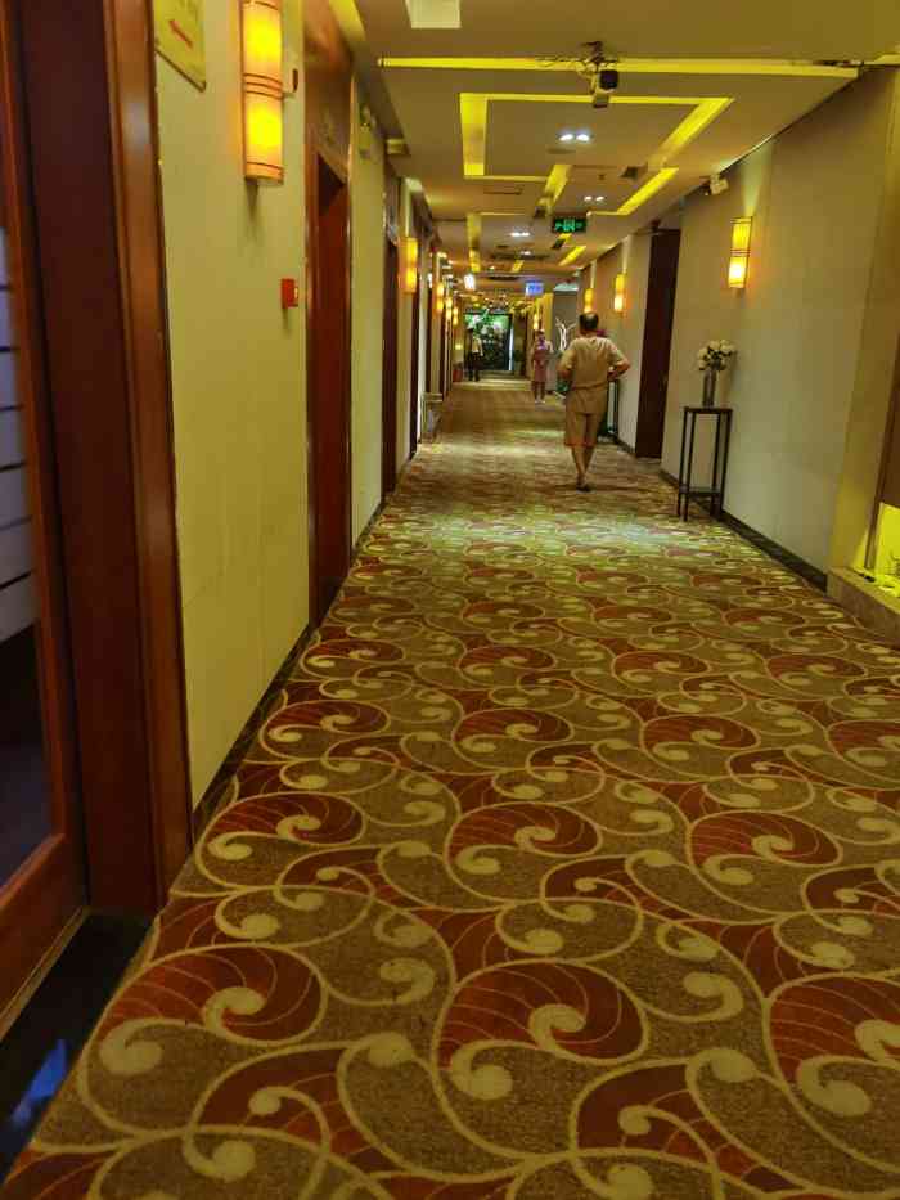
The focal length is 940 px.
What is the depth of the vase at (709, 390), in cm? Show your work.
Endpoints: (711, 369), (708, 407)
True size ~ 31.6 cm
Apparent size = sqrt((711 - 708)**2 + (407 - 369)**2) = 38 px
Depth = focal length * true size / apparent size = 940 * 31.6 / 38 = 781.7 cm
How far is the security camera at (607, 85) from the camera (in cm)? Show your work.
Endpoints: (607, 66), (601, 109)
True size ~ 22.8 cm
Apparent size = sqrt((607 - 601)**2 + (109 - 66)**2) = 43 px
Depth = focal length * true size / apparent size = 940 * 22.8 / 43 = 498.4 cm
